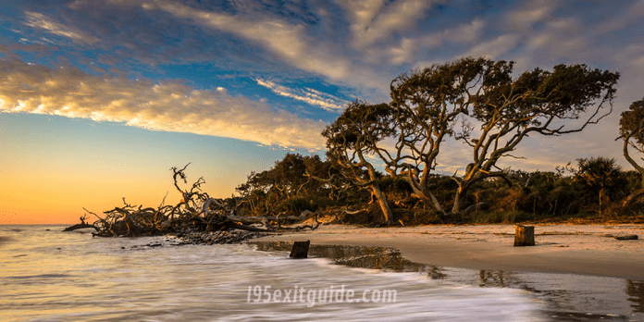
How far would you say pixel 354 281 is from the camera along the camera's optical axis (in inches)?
197

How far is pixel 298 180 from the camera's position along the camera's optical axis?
130 feet

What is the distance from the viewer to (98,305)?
4.27m

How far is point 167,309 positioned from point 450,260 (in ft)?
14.5

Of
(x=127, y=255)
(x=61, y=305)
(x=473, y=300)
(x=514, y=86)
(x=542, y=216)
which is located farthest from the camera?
(x=514, y=86)

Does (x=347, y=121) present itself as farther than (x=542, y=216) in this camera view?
Yes

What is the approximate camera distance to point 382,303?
3775mm

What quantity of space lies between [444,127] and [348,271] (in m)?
15.9

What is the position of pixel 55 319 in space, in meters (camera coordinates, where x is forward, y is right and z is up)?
(3.69, -2.54, -1.52)

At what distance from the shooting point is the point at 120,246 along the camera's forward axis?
13.3 metres

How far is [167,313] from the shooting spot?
3.79 m

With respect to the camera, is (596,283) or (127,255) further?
(127,255)

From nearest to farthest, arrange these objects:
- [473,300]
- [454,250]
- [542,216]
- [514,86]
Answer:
[473,300]
[454,250]
[542,216]
[514,86]

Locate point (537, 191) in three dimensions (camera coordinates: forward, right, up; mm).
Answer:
(17875, 9969, -1394)

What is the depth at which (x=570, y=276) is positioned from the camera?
445 cm

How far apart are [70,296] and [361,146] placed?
17991mm

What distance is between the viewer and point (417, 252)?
788cm

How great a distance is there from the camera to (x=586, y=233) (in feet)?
31.0

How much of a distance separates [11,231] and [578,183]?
136 ft

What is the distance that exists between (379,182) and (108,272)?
17402 millimetres

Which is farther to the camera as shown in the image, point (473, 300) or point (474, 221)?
point (474, 221)

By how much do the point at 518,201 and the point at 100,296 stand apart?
17427 millimetres

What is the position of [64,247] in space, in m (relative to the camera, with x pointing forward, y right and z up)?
(13.63, -9.11, -3.06)
